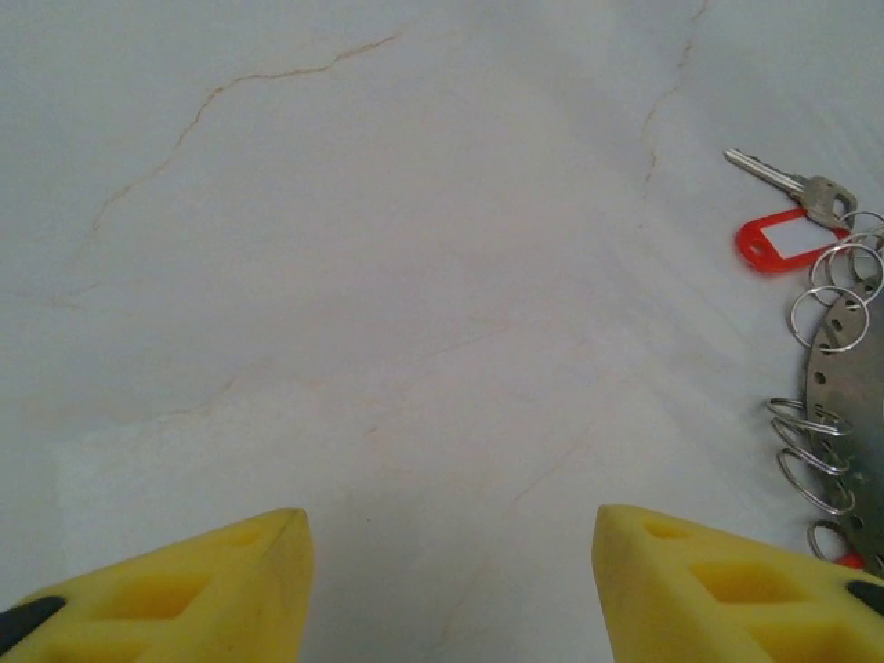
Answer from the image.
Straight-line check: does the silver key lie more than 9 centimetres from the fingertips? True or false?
True
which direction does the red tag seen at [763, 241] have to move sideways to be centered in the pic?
Left
